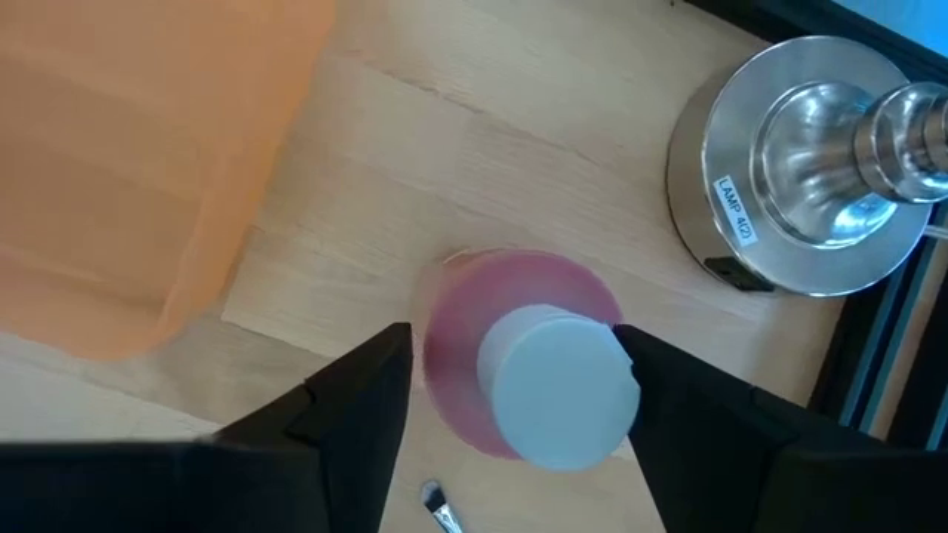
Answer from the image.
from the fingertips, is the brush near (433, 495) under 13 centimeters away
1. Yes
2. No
2.
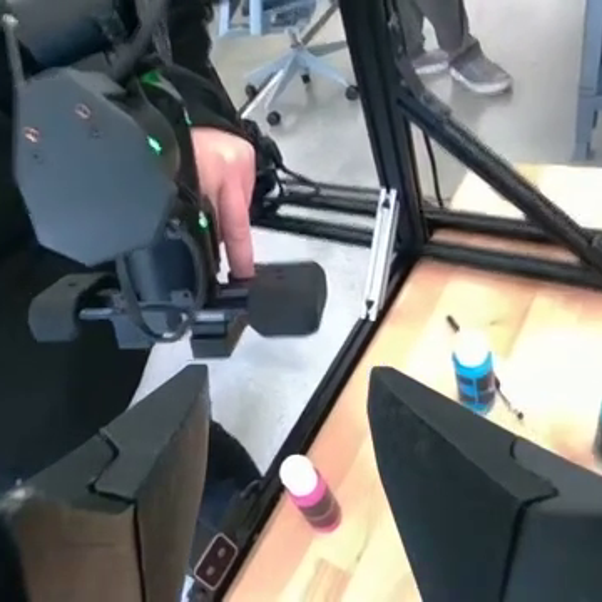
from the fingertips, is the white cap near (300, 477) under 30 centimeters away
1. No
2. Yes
1.
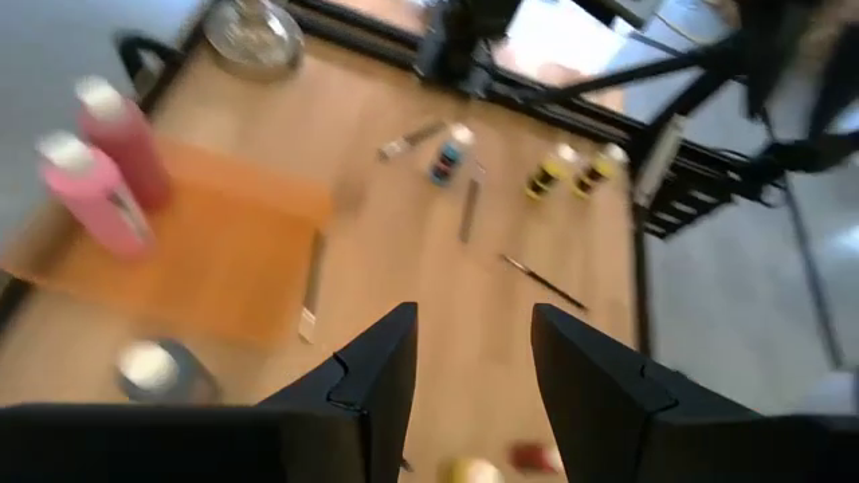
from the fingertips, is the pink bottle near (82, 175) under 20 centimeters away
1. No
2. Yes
1.
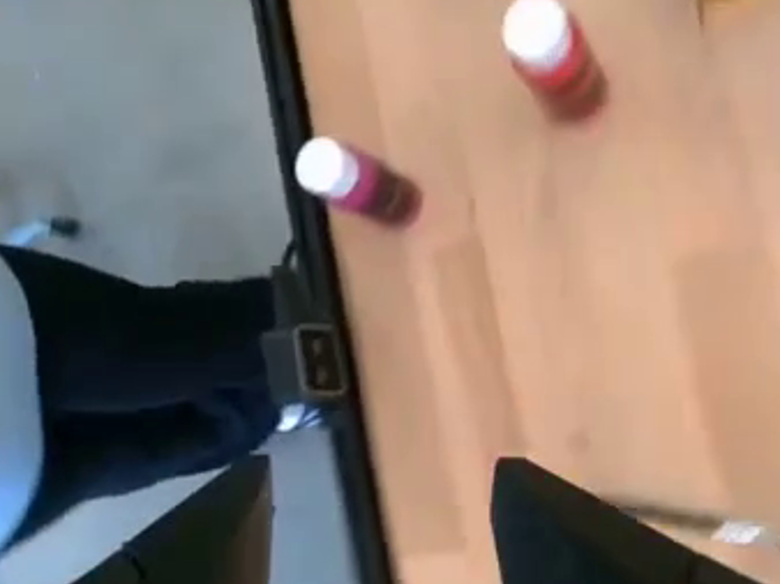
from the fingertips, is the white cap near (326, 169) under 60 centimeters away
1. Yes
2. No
1.
